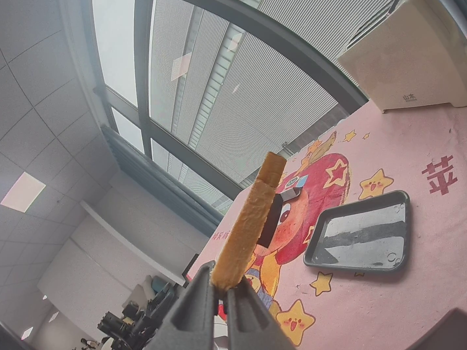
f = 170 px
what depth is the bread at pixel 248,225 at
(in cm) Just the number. 7.2
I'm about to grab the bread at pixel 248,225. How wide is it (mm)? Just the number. 13
